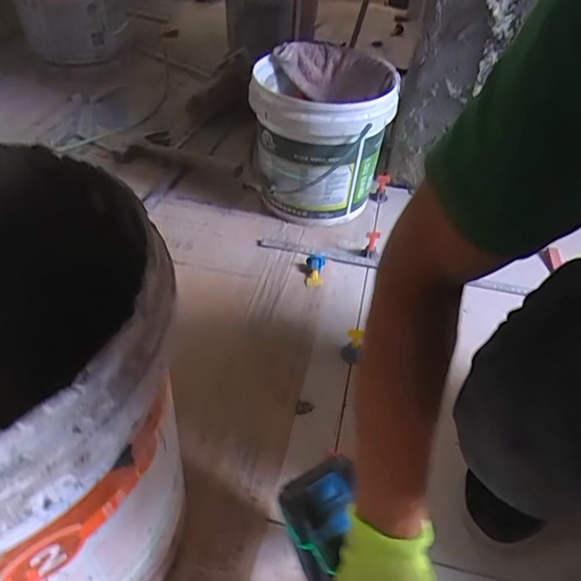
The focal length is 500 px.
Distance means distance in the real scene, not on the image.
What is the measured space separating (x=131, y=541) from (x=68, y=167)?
29.0 cm

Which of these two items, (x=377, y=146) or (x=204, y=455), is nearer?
(x=204, y=455)

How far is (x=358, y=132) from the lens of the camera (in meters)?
0.76

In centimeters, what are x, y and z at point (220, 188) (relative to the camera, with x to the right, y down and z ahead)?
(-13.6, -19.8, 96.1)

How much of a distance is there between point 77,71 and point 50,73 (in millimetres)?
64

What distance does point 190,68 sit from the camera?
129.5 cm

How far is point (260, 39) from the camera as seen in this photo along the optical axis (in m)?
1.11

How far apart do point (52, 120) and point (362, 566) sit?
1080 millimetres

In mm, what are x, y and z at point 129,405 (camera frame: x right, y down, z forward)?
(-87, 62, 268)

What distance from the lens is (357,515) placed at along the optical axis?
1.235 ft

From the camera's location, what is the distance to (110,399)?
10.14 inches

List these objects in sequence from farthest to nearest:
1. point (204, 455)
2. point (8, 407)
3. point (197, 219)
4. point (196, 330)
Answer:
point (197, 219) → point (196, 330) → point (204, 455) → point (8, 407)

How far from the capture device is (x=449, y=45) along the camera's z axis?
2.583 feet

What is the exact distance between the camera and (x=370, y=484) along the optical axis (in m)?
0.38

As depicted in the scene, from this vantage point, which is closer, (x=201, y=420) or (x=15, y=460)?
(x=15, y=460)

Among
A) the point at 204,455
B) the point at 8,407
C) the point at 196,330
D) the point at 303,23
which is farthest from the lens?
the point at 303,23

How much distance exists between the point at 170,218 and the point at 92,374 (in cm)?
69.1

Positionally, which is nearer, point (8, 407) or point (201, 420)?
point (8, 407)

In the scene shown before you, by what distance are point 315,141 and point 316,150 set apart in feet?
0.06

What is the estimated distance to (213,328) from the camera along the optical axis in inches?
28.89

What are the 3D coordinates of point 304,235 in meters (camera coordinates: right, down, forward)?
(0.025, -0.098, 0.882)

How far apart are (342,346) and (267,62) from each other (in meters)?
0.49

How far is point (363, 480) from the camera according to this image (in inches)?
15.00
